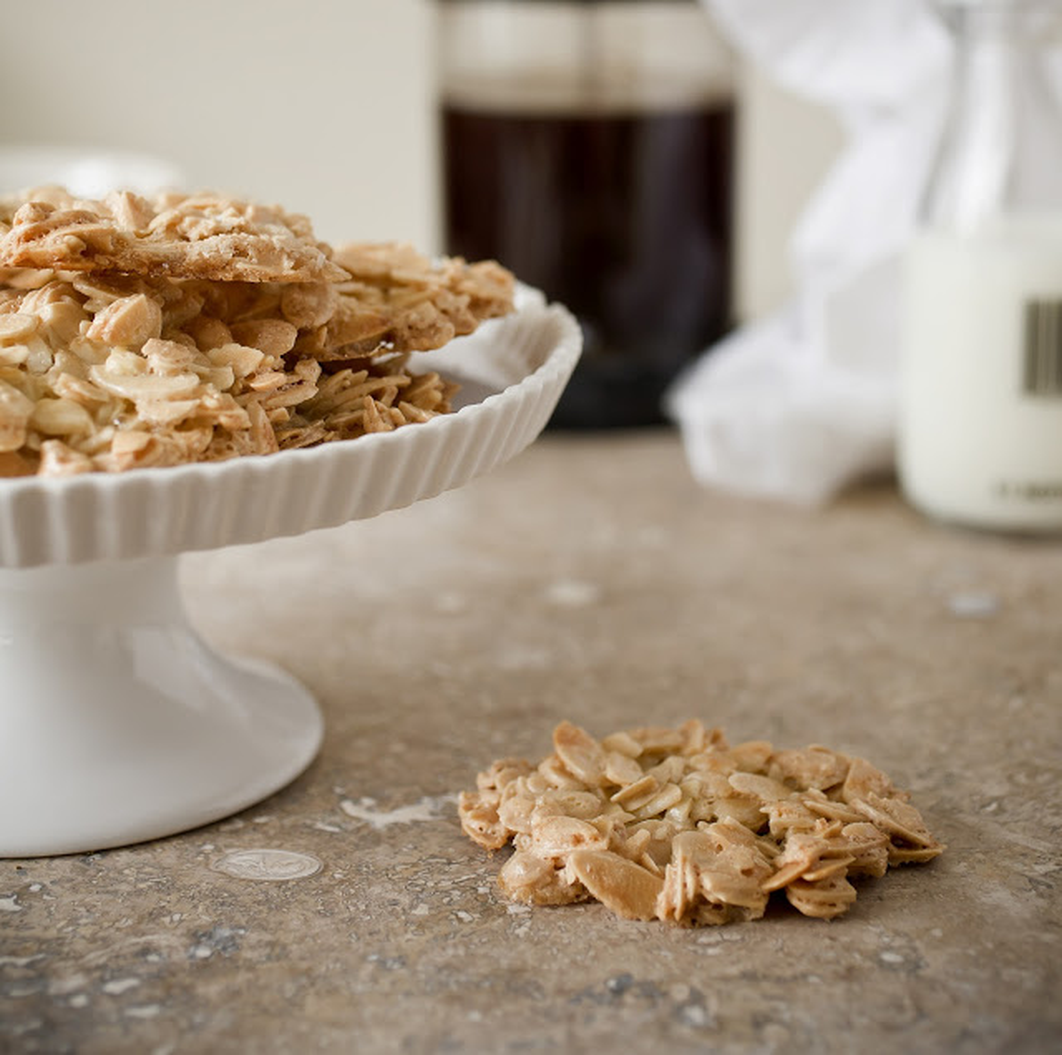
Operator: The almond cookie seen at (691, 825) — depth?
Robot: 390 mm.
Operator: Guess the length of the almond cookie seen at (691, 825).
Robot: 81 mm.
